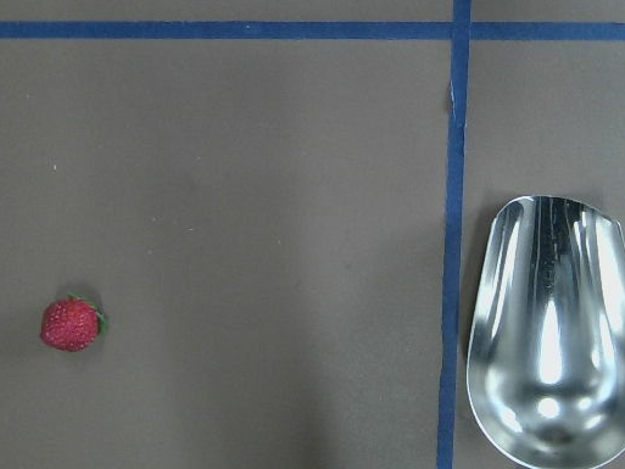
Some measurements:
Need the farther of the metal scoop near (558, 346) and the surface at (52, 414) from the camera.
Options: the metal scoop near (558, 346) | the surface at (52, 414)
the surface at (52, 414)
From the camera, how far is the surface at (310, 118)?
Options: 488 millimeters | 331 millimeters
331 millimeters
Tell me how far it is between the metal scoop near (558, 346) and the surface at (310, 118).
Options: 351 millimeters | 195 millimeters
195 millimeters
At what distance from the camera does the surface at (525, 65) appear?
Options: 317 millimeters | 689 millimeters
317 millimeters
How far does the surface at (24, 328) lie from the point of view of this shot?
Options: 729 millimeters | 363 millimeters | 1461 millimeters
363 millimeters
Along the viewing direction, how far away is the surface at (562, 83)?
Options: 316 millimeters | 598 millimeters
316 millimeters
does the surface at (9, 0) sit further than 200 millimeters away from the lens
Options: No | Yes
Yes
